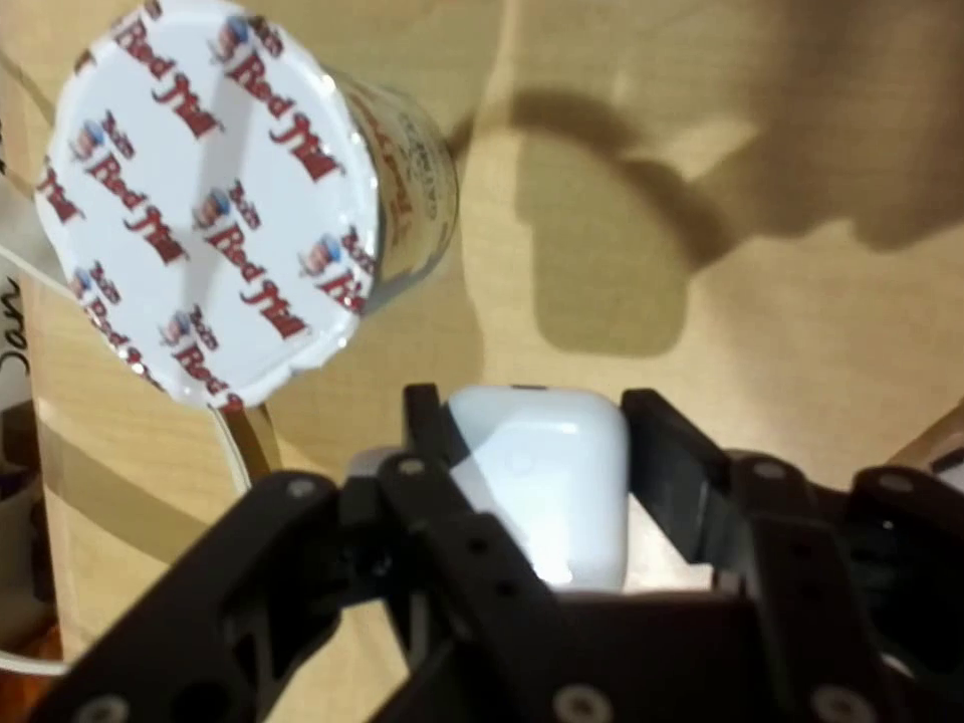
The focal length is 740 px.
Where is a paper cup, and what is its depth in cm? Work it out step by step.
Position in the image: (246, 192)
Edge pixels: (100, 39), (355, 329)
Span in the image = √((355 - 100)² + (329 - 39)²) = 386 px
Physical span ≈ 9.0 cm
Distance from the camera = focal length × physical span / span in the image = 740 × 9.0 / 386 = 17.3 cm
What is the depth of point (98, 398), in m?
0.32
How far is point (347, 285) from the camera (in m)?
0.16
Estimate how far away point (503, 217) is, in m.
0.23
